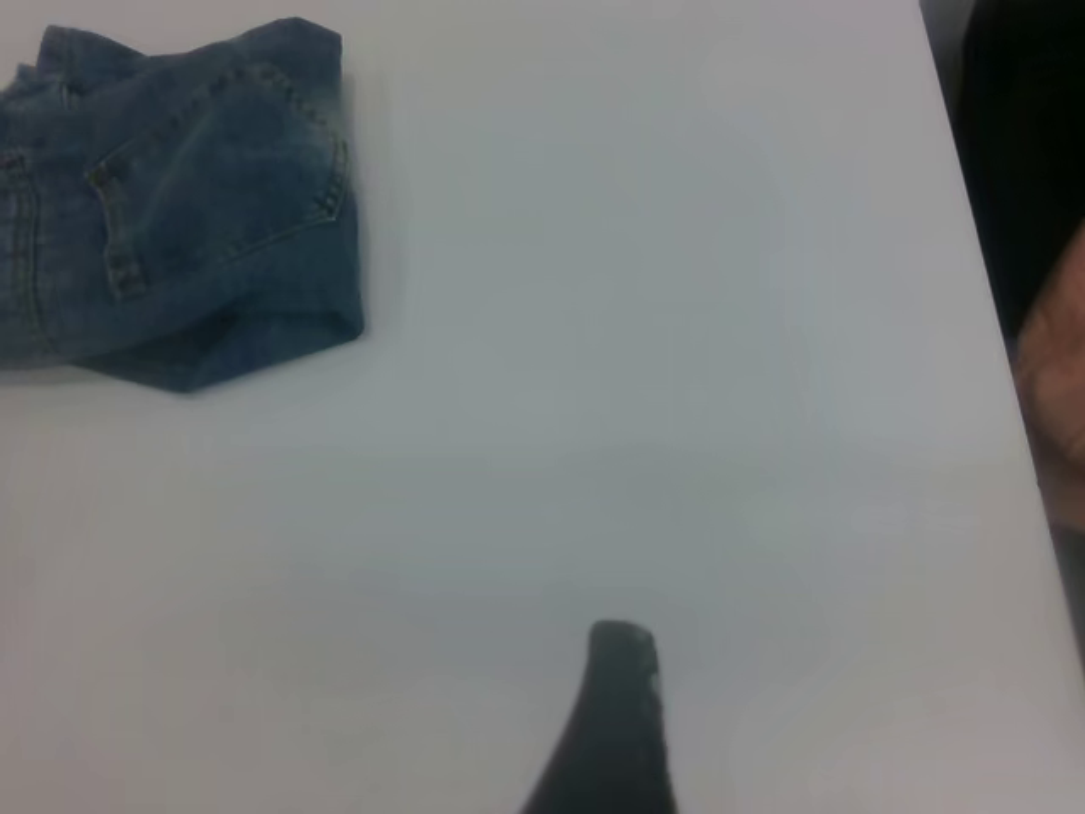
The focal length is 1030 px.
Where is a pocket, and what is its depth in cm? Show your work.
Location: (239, 170)
Opposite edges: (105, 217), (330, 125)
Size in the image = sqrt((330 - 105)^2 + (217 - 125)^2) = 243 px
Real size ≈ 12.8 cm
Depth = focal length * real size / size in the image = 1030 * 12.8 / 243 = 54.3 cm
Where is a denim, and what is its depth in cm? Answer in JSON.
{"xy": [178, 211], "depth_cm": 52.2}
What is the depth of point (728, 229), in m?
0.564
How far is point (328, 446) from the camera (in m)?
0.500
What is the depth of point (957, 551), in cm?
45.6
